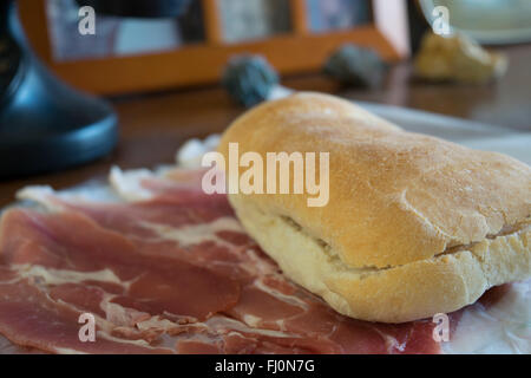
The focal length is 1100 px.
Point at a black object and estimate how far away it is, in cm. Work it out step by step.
Position in the image: (356, 66)
Edge pixels: (327, 62), (386, 71)
Apparent span = √((386 − 327)² + (71 − 62)²) = 60 px
True span ≈ 5.0 cm
Distance from the camera = focal length × true span / apparent span = 1100 × 5.0 / 60 = 91.7 cm
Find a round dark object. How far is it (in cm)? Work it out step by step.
Position in the image: (249, 79)
Edge pixels: (223, 75), (277, 84)
Apparent span = √((277 − 223)² + (84 − 75)²) = 55 px
True span ≈ 4.4 cm
Distance from the camera = focal length × true span / apparent span = 1100 × 4.4 / 55 = 88.0 cm
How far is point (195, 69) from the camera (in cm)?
94.5
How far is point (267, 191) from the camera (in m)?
0.60
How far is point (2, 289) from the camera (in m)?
0.60
